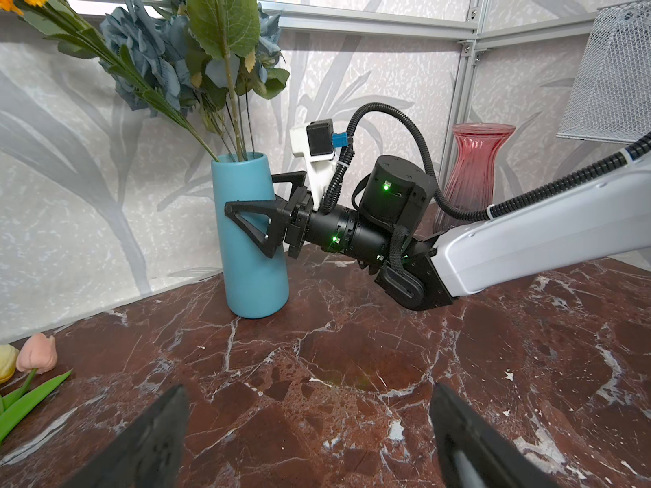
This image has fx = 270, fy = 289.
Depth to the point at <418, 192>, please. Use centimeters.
28.3 centimeters
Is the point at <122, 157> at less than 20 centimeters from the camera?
no
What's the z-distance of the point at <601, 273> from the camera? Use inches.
20.1 inches
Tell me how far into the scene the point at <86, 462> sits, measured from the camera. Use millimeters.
249 millimeters
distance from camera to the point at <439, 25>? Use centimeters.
59.7 centimeters
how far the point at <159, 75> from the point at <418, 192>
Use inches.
11.1 inches
